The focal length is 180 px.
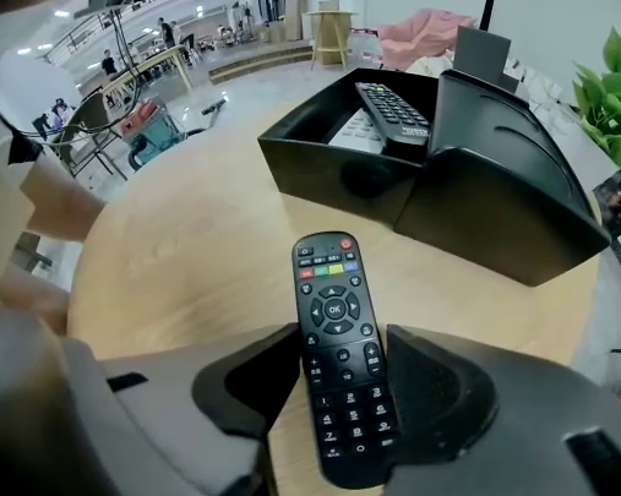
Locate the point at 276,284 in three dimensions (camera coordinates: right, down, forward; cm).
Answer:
(-2.4, 2.6, 13.1)

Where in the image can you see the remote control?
(333, 311)

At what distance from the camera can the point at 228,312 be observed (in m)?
0.127

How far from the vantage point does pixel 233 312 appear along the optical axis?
4.97 inches

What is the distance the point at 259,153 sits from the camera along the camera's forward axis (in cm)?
20.6

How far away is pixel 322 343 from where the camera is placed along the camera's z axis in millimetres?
103

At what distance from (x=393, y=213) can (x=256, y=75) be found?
9.932ft

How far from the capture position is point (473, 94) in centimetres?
11.9

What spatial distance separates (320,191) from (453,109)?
13.5 centimetres

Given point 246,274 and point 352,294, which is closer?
point 352,294

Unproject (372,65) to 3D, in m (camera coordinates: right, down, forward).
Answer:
(0.664, -2.159, 1.524)

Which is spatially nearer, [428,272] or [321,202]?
[428,272]

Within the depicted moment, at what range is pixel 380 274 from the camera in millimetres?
124

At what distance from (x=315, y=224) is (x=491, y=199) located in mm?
123

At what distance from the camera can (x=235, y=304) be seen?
129mm

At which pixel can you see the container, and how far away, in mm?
(336, 179), 125 mm

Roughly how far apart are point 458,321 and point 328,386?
9.6 centimetres

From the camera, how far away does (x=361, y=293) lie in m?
0.107
